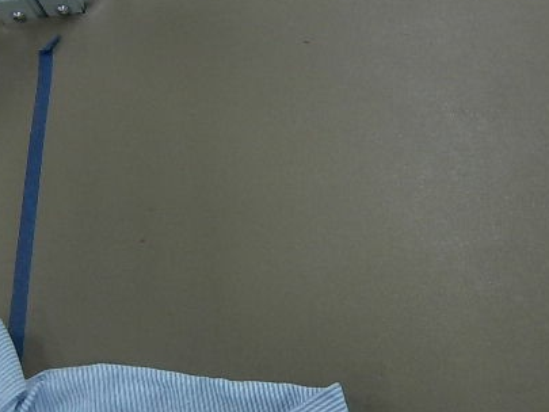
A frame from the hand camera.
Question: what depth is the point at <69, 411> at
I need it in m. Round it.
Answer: about 0.34 m

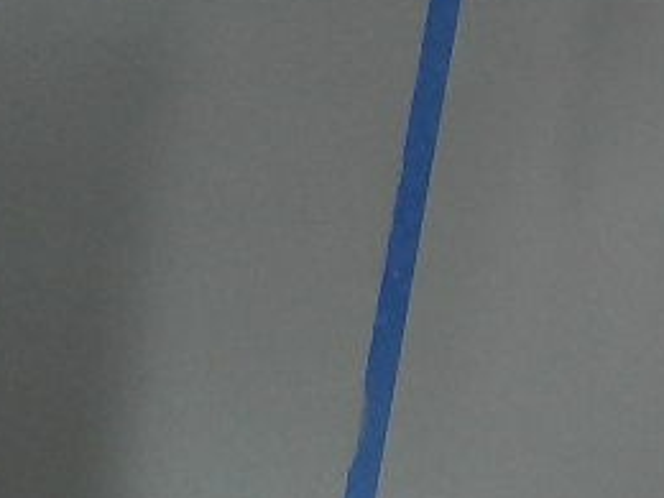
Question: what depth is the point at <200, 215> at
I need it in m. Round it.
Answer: about 0.38 m

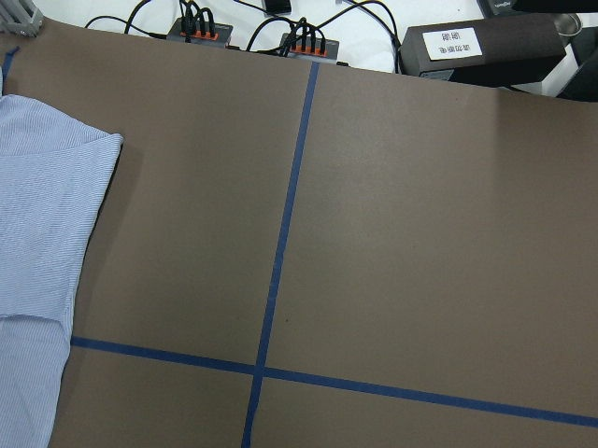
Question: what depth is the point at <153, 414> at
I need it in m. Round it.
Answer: about 0.45 m

